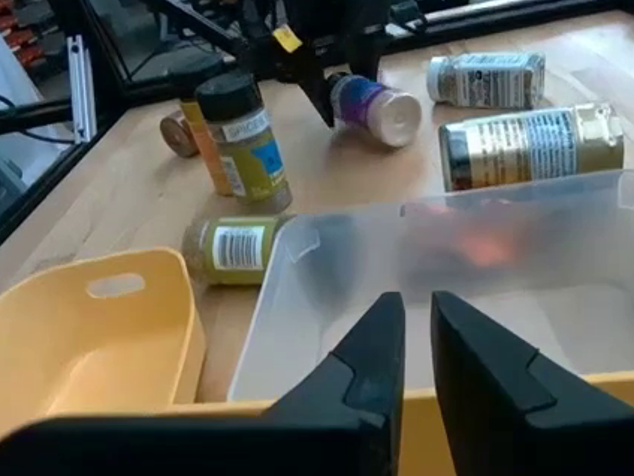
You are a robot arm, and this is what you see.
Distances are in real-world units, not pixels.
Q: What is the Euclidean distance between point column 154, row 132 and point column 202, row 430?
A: They're about 73.9 cm apart.
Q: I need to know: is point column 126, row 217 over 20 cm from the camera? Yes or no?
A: Yes.
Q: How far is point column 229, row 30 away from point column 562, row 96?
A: 54.2 cm or so.
